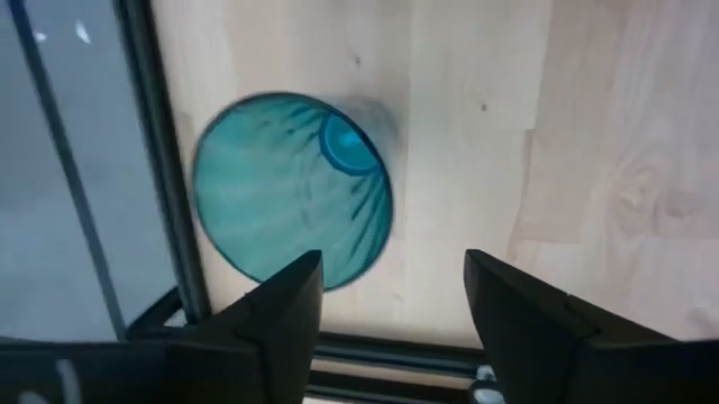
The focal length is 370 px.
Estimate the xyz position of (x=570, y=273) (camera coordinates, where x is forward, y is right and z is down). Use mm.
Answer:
(299, 172, 56)

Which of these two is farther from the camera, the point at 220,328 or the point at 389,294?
the point at 389,294

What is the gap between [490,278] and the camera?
88 mm

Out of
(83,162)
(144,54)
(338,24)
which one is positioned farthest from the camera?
(83,162)

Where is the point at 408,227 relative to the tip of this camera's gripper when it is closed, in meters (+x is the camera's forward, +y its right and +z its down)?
(0.199, 0.029, -0.001)

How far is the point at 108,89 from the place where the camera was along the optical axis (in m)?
1.201

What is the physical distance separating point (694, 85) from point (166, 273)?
1630mm

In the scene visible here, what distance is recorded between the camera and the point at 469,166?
282mm

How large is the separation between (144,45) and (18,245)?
1863 millimetres

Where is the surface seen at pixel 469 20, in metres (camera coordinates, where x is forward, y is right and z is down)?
(0.246, 0.073, -0.126)

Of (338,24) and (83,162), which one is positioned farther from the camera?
(83,162)

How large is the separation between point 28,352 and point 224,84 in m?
0.292

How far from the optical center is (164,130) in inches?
12.28

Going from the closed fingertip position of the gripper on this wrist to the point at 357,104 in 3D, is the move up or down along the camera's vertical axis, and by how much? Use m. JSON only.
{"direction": "up", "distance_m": 0.097}

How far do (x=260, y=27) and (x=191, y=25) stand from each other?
57 mm

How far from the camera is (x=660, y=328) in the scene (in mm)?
302

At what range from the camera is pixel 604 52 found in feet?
0.784

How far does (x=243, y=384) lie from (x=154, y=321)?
0.397 meters

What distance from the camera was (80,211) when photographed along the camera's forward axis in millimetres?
1429

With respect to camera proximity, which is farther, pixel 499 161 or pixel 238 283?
pixel 238 283

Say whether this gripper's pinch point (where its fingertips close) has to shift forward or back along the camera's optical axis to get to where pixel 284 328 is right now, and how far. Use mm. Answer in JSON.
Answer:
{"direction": "back", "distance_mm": 40}

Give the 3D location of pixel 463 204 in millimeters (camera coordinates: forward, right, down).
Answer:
(294, 82, -1)

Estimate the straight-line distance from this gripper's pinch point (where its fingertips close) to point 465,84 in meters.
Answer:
0.196

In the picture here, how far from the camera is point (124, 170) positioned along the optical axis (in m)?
1.312

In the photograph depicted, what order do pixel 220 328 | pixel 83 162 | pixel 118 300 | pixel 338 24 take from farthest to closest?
pixel 118 300 → pixel 83 162 → pixel 338 24 → pixel 220 328

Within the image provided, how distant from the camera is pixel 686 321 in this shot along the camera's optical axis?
0.296 m

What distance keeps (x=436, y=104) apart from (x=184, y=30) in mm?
205
